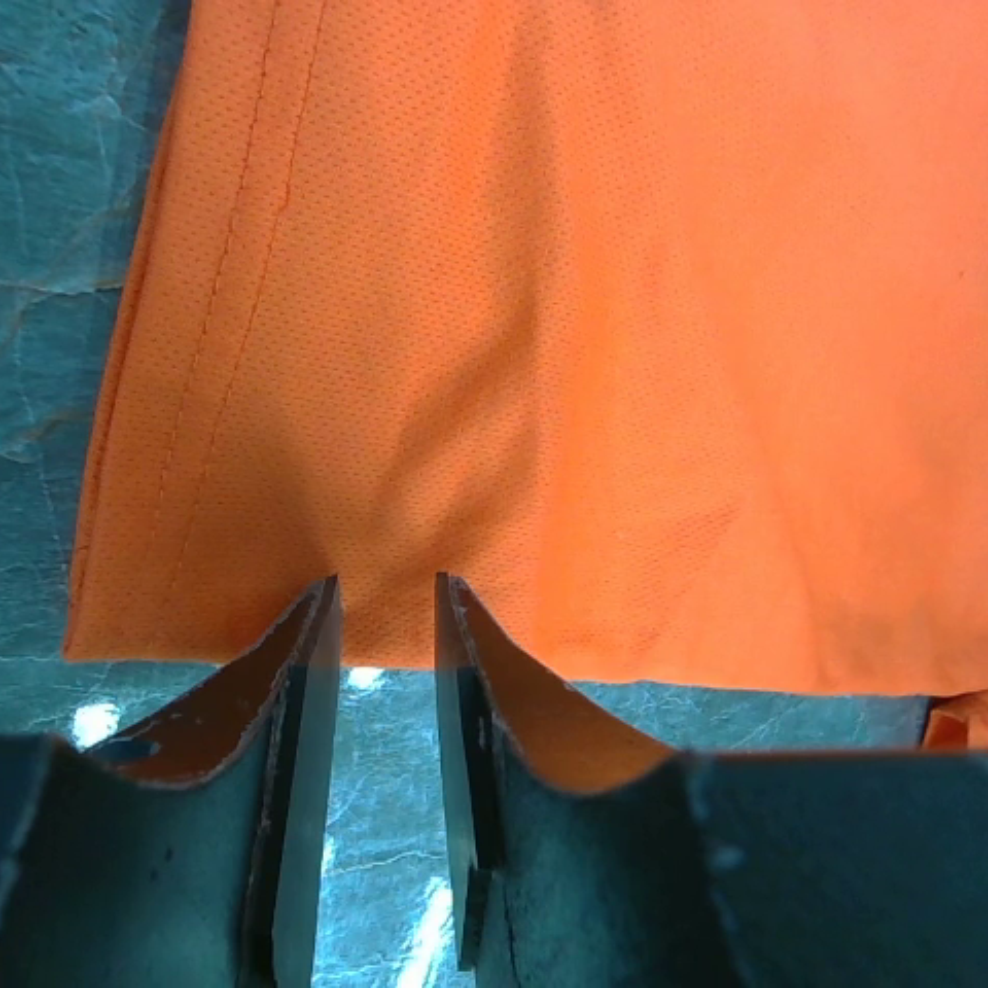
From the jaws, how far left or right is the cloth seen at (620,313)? 0.049 m to the right
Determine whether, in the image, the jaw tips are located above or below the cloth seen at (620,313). below
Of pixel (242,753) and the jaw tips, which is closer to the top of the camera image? the jaw tips
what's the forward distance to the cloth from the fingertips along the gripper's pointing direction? 0.054 m
